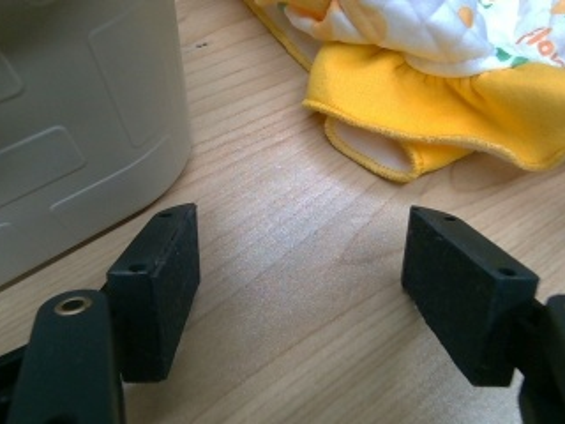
Tell me how far into the scene point (292, 325) sits, measured from the camera. Round it. Around 10 cm.
How much distance separates the camera from the bin wall seen at (41, 133)? Round it. Around 7 cm.
closest to cam between point (156, 239) and point (406, 267)? Point (156, 239).
the depth at the yellow hem seen at (493, 115)? Round it. Around 12 cm.
Camera distance of point (380, 373)? Round it. Around 10 cm.
does point (105, 124) sit further than 3 cm away from the lens
(Y/N) Y.
Let me know the depth of point (216, 195). Round it. Around 12 cm.
